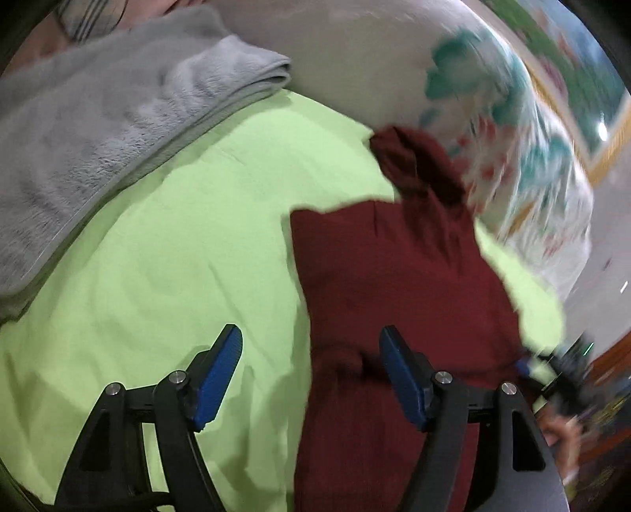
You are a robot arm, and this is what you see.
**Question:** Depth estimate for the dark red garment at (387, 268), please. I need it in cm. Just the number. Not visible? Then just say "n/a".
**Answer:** 22.3

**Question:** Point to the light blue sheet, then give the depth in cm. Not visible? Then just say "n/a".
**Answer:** n/a

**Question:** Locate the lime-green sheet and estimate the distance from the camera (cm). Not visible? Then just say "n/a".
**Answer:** (158, 256), 15.3 cm

